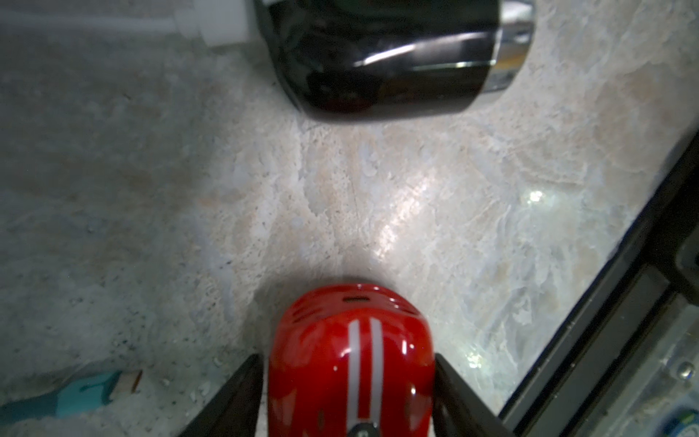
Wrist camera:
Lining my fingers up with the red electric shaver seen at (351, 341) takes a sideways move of 0.2 centimetres right.
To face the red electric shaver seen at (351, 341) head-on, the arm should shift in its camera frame up.
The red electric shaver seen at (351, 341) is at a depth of 6.8 centimetres.
